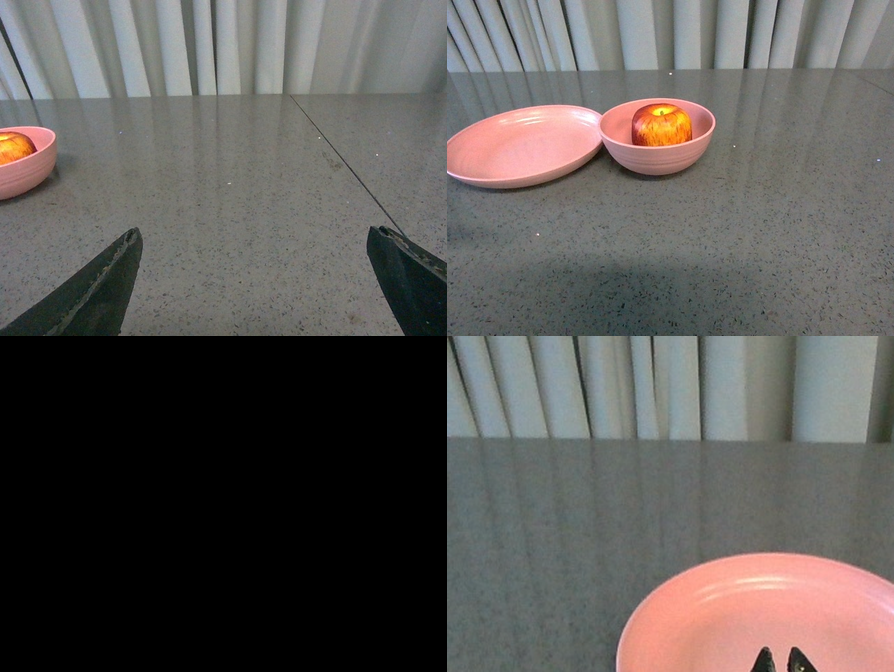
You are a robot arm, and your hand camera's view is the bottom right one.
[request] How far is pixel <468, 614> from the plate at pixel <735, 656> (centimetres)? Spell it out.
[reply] Nineteen centimetres
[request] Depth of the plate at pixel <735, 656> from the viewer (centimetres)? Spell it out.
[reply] Thirty-two centimetres
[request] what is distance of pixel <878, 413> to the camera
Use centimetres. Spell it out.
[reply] Sixty-six centimetres
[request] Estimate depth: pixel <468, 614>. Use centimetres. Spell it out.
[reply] Thirty-eight centimetres
